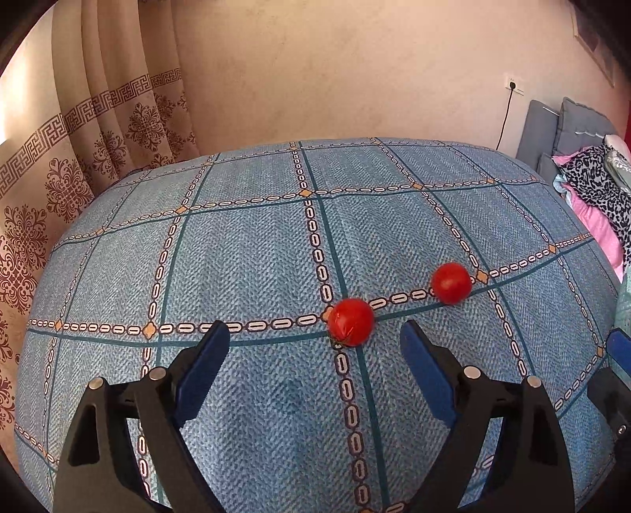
Between pixel 508,149 and pixel 364,361, the one that comes first in depth is pixel 364,361.
In this photo, of pixel 500,141 and pixel 226,331, the one closer to the camera is pixel 226,331.
Of the two, pixel 452,442 and pixel 366,181, the farther is pixel 366,181.
